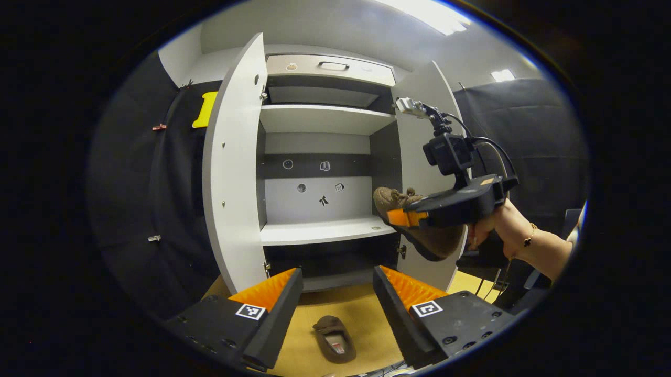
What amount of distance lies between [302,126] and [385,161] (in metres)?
0.373

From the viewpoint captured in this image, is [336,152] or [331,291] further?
[336,152]

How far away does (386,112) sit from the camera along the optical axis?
1.933 ft

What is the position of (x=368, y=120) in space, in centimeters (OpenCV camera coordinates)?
(12.4, -30.6, 57.0)

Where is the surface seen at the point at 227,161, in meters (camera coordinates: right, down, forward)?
(-0.177, -0.058, 0.232)

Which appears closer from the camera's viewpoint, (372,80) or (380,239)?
(372,80)

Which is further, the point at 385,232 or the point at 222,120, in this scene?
the point at 385,232

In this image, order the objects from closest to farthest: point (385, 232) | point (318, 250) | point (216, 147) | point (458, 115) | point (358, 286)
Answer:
point (216, 147) < point (458, 115) < point (385, 232) < point (358, 286) < point (318, 250)

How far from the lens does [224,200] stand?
21.9 centimetres

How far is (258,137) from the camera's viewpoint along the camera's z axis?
51.2cm

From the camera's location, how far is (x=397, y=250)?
0.531 metres

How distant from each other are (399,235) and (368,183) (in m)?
0.342

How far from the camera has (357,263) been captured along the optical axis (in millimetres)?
633

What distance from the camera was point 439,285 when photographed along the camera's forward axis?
0.338 meters

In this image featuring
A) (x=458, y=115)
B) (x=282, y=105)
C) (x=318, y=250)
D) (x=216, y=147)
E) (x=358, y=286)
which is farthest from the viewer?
(x=318, y=250)

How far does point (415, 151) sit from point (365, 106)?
458 mm

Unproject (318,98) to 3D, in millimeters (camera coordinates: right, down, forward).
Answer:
(-74, -483, 656)

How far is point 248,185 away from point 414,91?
0.572 m

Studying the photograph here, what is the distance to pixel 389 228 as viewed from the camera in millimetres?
550

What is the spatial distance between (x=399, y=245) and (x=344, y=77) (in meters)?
0.726

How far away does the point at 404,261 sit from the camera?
1.641ft

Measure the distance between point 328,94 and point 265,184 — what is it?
0.530 metres

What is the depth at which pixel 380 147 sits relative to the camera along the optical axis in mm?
684
